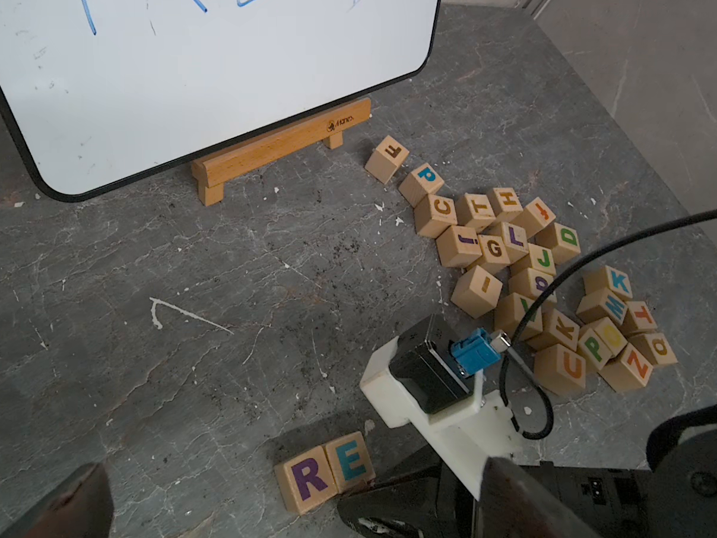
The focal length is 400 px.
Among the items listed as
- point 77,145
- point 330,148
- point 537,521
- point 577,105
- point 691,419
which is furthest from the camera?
point 577,105

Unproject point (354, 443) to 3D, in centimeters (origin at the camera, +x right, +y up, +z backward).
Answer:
(-0.5, -11.4, -28.4)

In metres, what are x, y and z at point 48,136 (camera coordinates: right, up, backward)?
(-0.191, 0.077, -0.217)

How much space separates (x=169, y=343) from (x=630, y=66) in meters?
0.83

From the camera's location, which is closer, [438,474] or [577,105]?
[438,474]

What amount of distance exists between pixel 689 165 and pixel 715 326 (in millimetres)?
276

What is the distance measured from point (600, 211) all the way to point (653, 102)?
0.28 meters

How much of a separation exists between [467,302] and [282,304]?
0.18m

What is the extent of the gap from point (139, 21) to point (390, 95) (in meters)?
0.35

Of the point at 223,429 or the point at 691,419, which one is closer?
the point at 691,419

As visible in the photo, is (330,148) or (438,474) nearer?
(438,474)

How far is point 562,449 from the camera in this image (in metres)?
0.39

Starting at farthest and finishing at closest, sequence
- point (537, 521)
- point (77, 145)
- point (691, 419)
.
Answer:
point (77, 145) > point (691, 419) > point (537, 521)

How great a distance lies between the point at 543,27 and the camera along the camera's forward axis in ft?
2.69

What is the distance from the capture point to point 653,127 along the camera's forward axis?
745 mm

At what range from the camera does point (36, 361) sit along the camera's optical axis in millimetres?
239

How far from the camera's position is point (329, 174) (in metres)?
0.42

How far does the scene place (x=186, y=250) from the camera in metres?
0.32

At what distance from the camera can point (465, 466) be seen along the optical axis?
19.9 cm

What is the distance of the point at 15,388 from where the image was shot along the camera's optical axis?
0.23 meters

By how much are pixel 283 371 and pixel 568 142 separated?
551 millimetres

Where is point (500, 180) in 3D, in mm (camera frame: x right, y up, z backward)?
(170, 105, -534)

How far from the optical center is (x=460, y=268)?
43.9 centimetres
